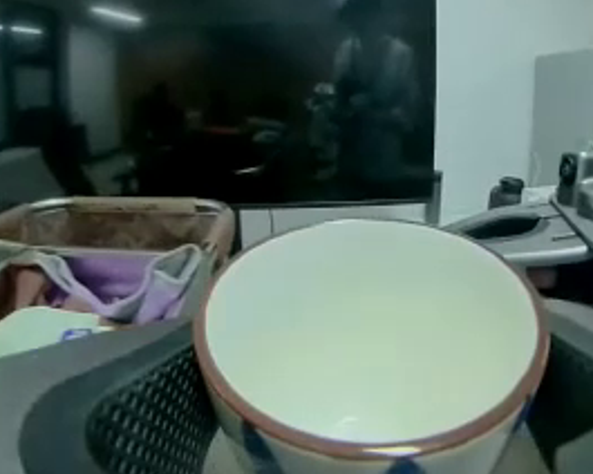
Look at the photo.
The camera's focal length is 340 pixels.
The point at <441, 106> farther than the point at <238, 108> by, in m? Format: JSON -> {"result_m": 0.493}
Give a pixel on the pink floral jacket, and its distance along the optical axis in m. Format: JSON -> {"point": null, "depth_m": null}
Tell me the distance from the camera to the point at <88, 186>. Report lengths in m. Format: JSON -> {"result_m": 0.838}
